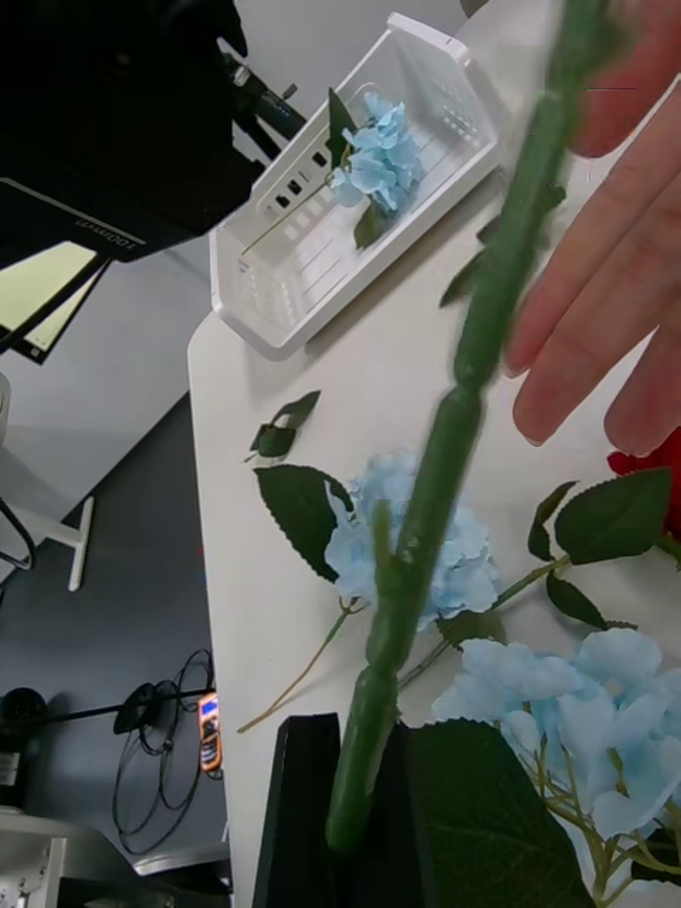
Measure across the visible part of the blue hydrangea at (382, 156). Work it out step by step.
Actual size ≈ 10.8 cm
Edge pixels: (371, 197), (396, 105)
Size in the image = √((396 − 371)² + (197 − 105)²) = 95 px
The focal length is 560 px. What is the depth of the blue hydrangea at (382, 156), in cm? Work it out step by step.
Depth = focal length × actual size ÷ size in the image = 560 × 10.8 ÷ 95 = 63.7 cm
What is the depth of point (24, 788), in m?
2.316
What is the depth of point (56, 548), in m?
3.291
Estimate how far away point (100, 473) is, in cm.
305.1
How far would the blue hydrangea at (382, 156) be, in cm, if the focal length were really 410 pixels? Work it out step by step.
Depth = focal length × actual size ÷ size in the image = 410 × 10.8 ÷ 95 = 46.6 cm
